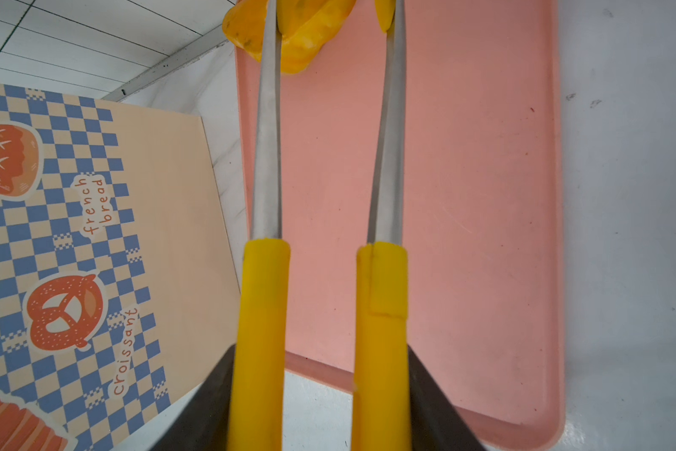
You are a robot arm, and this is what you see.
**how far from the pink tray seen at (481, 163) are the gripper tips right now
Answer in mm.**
172 mm.

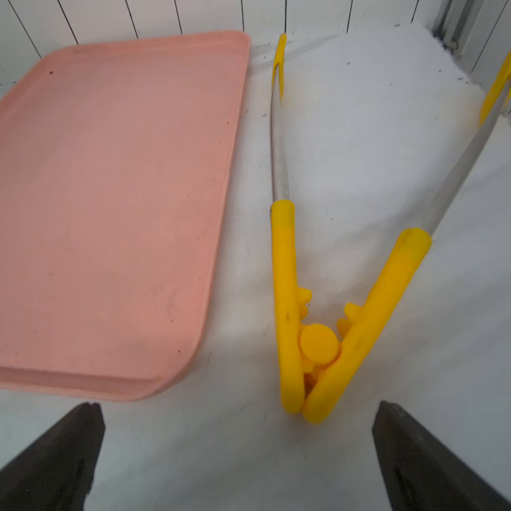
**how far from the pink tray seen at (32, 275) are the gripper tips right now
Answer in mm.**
167 mm.

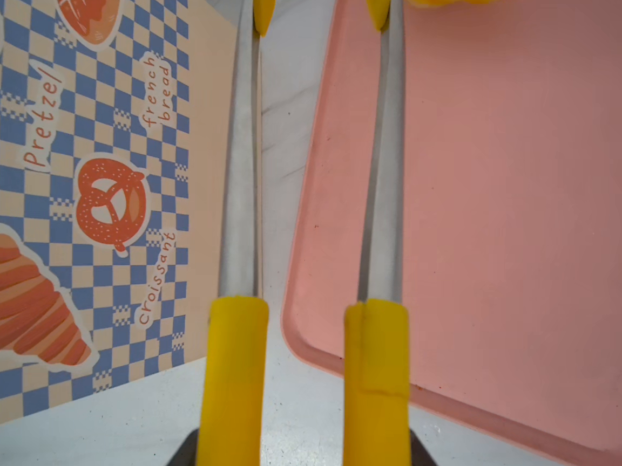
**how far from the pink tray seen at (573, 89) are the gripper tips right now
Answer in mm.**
283 mm.

